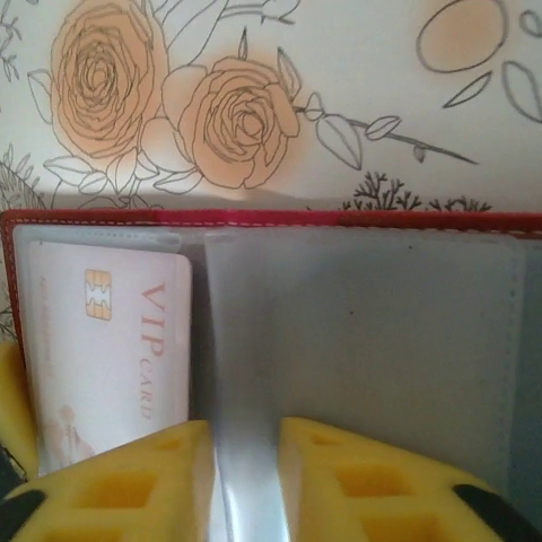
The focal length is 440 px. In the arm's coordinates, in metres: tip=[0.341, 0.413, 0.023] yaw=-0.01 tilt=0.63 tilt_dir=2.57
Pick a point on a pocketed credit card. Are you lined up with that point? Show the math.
Pocketed credit card: at (108, 352)
Spot straight below the gripper: (250, 435)
Offset right in the image ≈ -0.035 m
Offset up in the image ≈ 0.016 m
Image right, in the arm's axes = (cos(yaw), sin(yaw)) = (cos(-0.01), sin(-0.01)) = (1.000, -0.010)
Image up, in the arm's axes = (-sin(yaw), cos(yaw)) = (0.010, 1.000)
Move = offset right × image right + offset up × image up = -0.035 × (1.000, -0.010) + 0.016 × (0.010, 1.000) = (-0.035, 0.016) m
New position = tip + move = (0.341, 0.413) + (-0.035, 0.016) = (0.306, 0.429) m
Distance to move = √((-0.035)² + 0.016²) = 0.038 m
Lined up (within 0.02 m)? 0.038 ≥ 0.02, so no
